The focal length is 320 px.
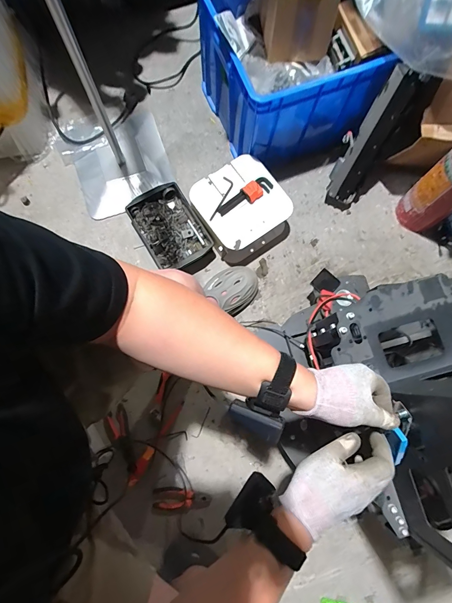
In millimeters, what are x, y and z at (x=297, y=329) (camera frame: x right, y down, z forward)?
(177, 73, 780)

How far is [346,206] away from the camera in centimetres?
104.7

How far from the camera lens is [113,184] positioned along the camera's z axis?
1.035 meters

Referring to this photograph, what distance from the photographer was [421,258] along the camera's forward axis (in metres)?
1.019

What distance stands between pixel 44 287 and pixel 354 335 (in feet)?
1.526

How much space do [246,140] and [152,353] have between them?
83.9cm

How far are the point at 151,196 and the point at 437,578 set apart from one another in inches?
52.24

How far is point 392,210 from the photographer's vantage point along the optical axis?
3.476 feet

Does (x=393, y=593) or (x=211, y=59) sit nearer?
(x=393, y=593)

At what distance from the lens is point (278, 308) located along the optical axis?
970 millimetres

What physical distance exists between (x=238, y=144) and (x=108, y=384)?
2.937ft

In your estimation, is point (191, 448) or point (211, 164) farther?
point (211, 164)

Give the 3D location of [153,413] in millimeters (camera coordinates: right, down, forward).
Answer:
(-204, 319, 875)

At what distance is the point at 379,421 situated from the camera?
37.1 centimetres

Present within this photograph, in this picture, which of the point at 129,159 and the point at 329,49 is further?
the point at 129,159

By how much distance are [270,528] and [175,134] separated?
3.755 ft

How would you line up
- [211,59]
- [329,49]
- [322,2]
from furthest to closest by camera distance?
[211,59]
[329,49]
[322,2]

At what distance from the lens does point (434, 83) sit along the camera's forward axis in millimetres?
795

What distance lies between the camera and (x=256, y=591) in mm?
317

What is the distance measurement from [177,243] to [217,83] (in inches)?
21.19

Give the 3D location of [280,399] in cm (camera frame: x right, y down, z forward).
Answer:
(6.1, 11.1, 34.9)

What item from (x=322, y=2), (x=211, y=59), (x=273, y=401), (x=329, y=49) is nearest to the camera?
(x=273, y=401)

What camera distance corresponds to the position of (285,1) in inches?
30.02
